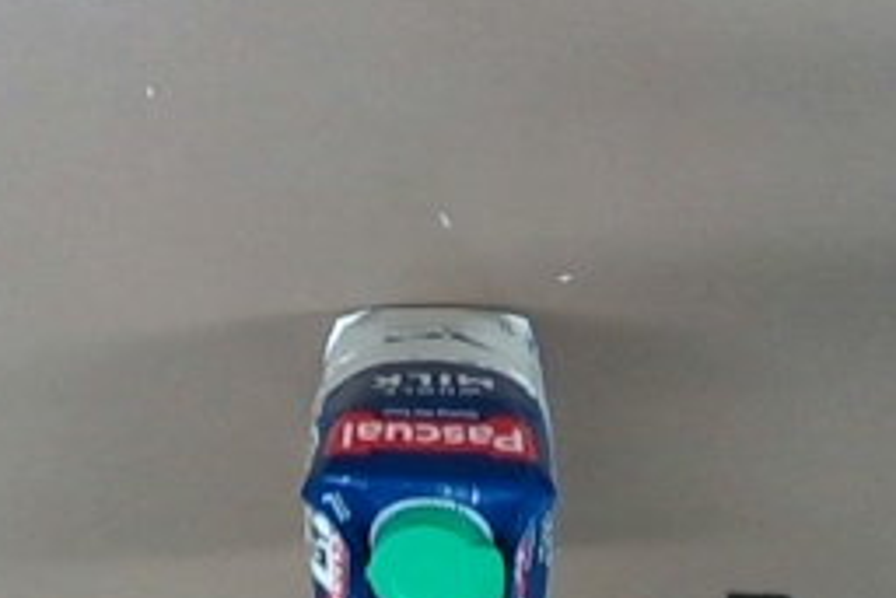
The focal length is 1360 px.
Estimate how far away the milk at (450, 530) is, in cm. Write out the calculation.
Actual span ≈ 6.5 cm
Endpoints: (304, 525), (549, 534)
Apparent span = √((549 − 304)² + (534 − 525)²) = 245 px
Distance = focal length × actual span ÷ apparent span = 1360 × 6.5 ÷ 245 = 36.1 cm
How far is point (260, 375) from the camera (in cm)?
54.2
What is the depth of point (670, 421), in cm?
54.5
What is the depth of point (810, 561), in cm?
55.4
